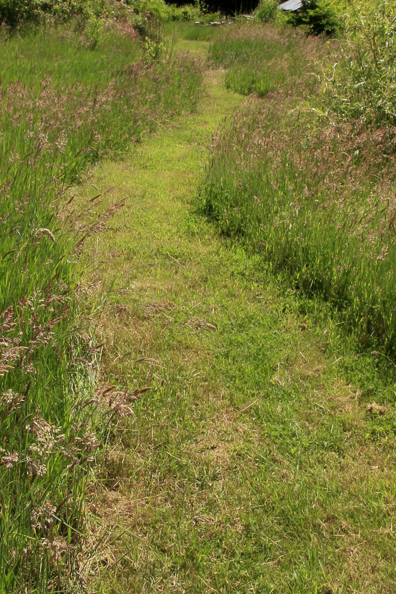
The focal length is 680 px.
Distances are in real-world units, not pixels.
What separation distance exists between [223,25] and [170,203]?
19118mm

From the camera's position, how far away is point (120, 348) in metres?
4.24

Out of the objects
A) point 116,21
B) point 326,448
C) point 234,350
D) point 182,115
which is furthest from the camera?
point 116,21

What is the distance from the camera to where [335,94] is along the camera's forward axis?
324 inches

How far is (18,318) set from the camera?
11.2 ft

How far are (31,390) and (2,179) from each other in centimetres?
285

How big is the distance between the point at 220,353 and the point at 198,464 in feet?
3.70

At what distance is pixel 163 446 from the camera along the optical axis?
11.3 feet

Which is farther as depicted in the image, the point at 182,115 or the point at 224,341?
the point at 182,115

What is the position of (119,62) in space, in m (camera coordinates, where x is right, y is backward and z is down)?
(-1.48, -12.88, -4.45)

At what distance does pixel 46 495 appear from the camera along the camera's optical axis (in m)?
2.61

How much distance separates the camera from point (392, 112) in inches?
288

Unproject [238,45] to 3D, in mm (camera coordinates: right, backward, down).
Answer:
(1090, -18336, -6808)

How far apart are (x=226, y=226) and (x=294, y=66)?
956cm

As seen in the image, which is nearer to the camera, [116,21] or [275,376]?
[275,376]

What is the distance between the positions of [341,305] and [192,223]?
2.16 m

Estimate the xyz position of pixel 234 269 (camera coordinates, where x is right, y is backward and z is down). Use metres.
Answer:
(0.30, -5.62, -0.22)

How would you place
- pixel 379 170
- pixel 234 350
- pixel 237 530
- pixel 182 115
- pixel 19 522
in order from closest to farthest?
pixel 19 522
pixel 237 530
pixel 234 350
pixel 379 170
pixel 182 115

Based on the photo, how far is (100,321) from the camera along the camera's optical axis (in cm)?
456

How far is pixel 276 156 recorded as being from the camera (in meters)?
7.09

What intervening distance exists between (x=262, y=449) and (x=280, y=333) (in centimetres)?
129

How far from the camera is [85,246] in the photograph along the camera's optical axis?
5.74 meters

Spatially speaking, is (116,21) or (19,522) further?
(116,21)
